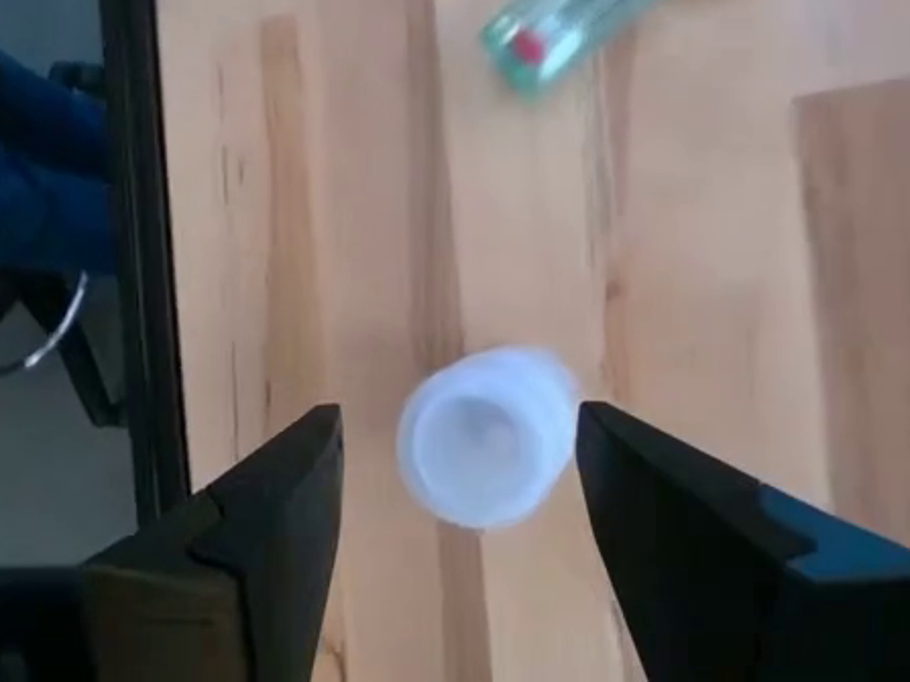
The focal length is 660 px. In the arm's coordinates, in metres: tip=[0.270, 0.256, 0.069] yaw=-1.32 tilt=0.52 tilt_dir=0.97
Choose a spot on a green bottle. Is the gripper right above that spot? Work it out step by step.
Green bottle: at (589, 7)
Going straight down, the gripper lands at: (488, 419)
Error right in the image ~ 0.014 m
Error up in the image ~ 0.098 m
Image right, in the arm's axes = (cos(yaw), sin(yaw)) = (cos(-1.32), sin(-1.32)) = (0.248, -0.969)
Image up, in the arm's axes = (-sin(yaw), cos(yaw)) = (0.969, 0.248)
Move = error right * image right + error up * image up = 0.014 * (0.248, -0.969) + 0.098 * (0.969, 0.248) = (0.098, 0.011) m
Target = tip + move = (0.270, 0.256) + (0.098, 0.011) = (0.368, 0.267) m
Length of the move = sqrt(0.098**2 + 0.011**2) = 0.099 m
Lined up (within 0.02 m)? 0.099 >= 0.02, so no
